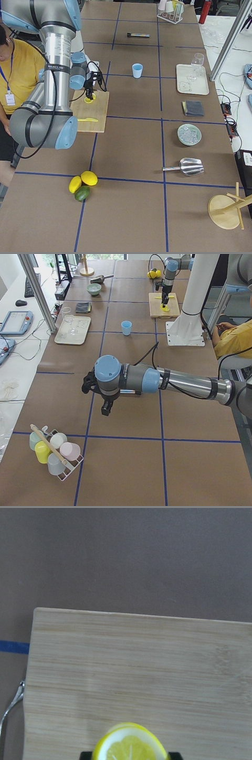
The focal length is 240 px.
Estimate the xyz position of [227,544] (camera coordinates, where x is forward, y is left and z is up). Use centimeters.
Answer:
(22.2, -9.0, 8.0)

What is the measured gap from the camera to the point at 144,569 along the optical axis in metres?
0.222

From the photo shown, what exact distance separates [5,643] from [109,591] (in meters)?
0.108

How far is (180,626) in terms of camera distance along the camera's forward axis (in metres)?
0.207

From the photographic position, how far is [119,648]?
20.4 cm

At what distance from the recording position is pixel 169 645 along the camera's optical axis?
0.673 feet

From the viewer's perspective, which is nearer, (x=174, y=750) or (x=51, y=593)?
(x=174, y=750)

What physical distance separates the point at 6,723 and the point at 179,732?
0.499 feet

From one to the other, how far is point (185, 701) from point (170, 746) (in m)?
0.037

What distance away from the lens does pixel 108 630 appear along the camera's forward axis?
20.6cm

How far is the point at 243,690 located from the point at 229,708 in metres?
0.018

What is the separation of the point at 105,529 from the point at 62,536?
4.1 centimetres

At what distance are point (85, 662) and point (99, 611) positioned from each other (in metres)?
0.045

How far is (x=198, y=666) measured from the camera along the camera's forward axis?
0.204 meters

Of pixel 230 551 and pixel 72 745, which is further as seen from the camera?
pixel 230 551

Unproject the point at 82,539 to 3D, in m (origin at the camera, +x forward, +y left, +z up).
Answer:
(0.224, 0.040, 0.089)

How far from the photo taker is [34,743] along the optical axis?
19.8cm

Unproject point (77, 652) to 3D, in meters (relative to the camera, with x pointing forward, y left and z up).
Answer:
(0.204, 0.041, -0.016)

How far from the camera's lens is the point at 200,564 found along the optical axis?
0.221 metres

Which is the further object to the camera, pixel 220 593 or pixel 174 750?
pixel 220 593

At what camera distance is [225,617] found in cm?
21.8
